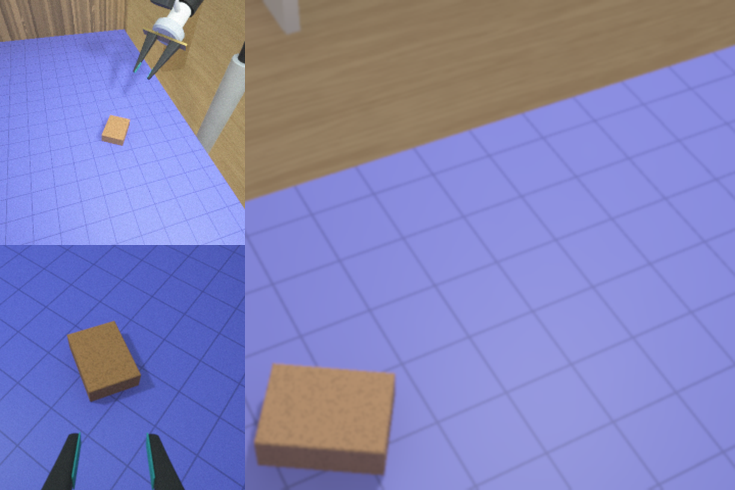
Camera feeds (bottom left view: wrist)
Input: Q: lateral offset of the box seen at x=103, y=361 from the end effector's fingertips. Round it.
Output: 1cm to the left
